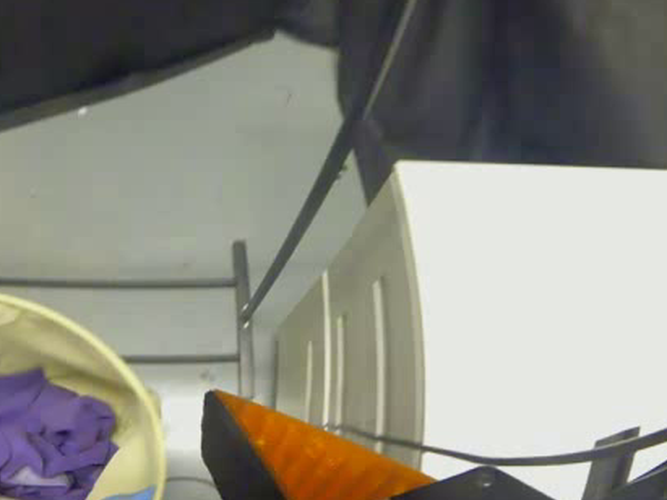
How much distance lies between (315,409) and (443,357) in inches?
10.97

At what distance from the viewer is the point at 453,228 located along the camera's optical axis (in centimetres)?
48.1

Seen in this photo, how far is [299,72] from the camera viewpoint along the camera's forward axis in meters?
1.282

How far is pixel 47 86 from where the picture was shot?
99.8 cm

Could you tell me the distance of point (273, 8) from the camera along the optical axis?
1.158 metres

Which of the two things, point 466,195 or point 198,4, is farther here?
point 198,4

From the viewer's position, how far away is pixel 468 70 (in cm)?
103.7

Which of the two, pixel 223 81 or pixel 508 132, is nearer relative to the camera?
pixel 508 132

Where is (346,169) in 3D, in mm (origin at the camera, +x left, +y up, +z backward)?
(-33, 197, -1169)

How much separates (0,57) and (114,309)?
67.4cm

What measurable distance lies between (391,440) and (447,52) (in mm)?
918

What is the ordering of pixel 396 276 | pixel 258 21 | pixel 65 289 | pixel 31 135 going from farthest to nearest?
pixel 258 21
pixel 31 135
pixel 65 289
pixel 396 276

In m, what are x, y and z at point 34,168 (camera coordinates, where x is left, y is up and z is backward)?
(0.621, 0.192, -0.942)

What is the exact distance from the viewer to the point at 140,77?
110.7 centimetres

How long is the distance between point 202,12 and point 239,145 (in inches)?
13.97

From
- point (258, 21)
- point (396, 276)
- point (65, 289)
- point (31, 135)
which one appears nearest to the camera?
point (396, 276)

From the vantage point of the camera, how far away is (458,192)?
1.650 ft

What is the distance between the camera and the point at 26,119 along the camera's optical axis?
99.1cm

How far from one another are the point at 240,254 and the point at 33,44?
0.676m

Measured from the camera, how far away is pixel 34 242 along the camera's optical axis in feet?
2.848

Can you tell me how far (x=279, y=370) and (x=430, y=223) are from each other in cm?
48.2

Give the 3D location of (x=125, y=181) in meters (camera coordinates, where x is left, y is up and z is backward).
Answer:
(0.424, 0.160, -0.992)

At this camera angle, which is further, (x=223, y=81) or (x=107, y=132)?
(x=223, y=81)
